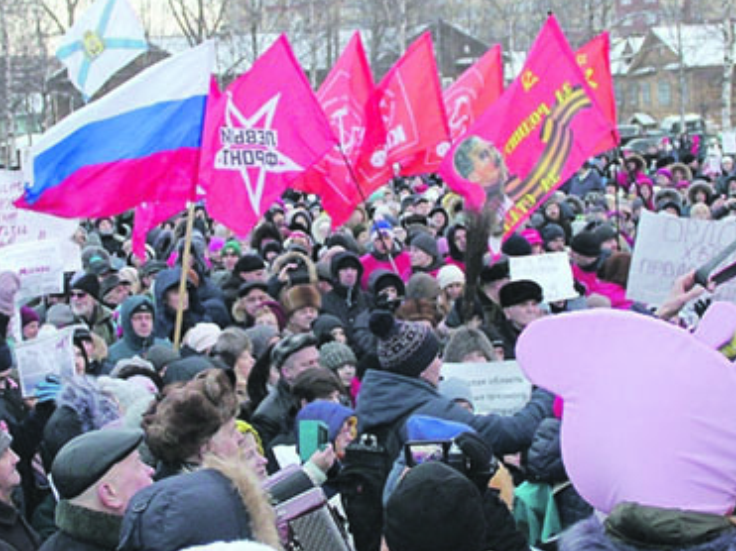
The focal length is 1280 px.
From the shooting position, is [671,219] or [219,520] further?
[671,219]

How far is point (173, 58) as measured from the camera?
26.6 ft

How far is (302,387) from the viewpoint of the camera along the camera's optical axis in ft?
18.2

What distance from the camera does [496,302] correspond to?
7984 mm

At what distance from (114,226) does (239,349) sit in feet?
37.2

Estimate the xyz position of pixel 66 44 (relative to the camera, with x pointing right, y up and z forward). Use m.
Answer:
(-3.98, 3.05, 16.76)

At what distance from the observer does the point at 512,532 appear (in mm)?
3489

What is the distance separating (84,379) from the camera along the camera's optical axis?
5486mm

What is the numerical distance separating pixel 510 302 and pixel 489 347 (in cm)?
133

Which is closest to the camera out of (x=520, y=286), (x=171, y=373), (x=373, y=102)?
(x=171, y=373)

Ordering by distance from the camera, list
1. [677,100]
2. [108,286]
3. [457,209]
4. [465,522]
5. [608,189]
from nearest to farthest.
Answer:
[465,522], [108,286], [457,209], [608,189], [677,100]

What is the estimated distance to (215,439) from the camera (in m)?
4.18

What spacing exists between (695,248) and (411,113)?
6219mm

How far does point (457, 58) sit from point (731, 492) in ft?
207

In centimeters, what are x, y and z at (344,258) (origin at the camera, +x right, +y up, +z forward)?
(-18, 13, 984)

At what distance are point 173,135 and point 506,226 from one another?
110 inches

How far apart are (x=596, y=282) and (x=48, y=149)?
4.10 m

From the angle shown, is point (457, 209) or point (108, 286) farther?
point (457, 209)

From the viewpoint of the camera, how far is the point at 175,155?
26.6 feet

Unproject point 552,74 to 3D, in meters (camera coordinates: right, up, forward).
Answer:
(1.49, 1.63, 10.60)

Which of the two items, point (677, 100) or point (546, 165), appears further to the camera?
point (677, 100)

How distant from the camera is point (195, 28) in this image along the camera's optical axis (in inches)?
1619

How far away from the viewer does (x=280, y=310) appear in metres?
8.74
